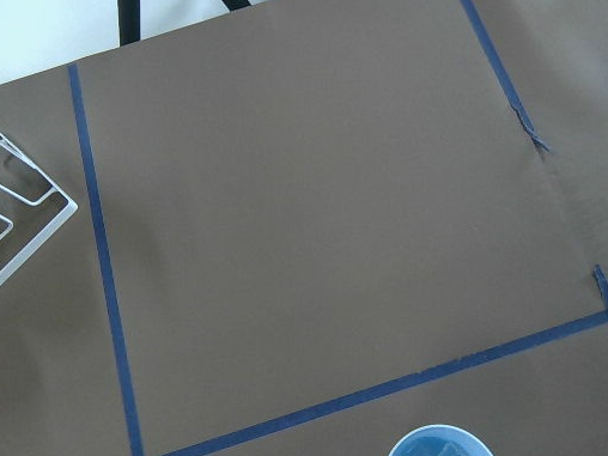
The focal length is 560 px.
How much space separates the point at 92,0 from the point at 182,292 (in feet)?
1.482

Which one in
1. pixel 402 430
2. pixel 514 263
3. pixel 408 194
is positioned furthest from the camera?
pixel 408 194

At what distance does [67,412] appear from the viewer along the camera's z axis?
1.529ft

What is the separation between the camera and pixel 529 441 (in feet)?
1.365

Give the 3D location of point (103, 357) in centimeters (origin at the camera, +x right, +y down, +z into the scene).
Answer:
(-16.8, 10.8, 47.7)

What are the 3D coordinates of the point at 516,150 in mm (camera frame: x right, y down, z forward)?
(190, -70, 489)

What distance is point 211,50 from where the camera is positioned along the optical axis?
0.557 metres

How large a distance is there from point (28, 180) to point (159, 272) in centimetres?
16.1

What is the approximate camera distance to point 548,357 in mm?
433

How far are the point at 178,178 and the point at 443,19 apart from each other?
0.978 ft

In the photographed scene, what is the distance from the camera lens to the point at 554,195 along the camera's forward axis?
472 mm

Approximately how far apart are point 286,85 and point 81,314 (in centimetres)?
27.8

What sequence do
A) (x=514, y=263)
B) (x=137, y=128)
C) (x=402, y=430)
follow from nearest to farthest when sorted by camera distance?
(x=402, y=430) → (x=514, y=263) → (x=137, y=128)

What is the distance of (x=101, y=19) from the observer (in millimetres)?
713

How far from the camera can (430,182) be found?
1.605 feet

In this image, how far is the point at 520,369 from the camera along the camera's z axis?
433 mm

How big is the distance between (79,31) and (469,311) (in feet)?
1.915

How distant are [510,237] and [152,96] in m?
0.360

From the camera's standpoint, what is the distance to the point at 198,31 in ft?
1.854

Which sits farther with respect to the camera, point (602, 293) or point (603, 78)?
point (603, 78)

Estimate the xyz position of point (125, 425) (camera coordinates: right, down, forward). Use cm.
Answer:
(-14.4, 15.9, 45.7)

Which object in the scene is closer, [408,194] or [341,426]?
[341,426]
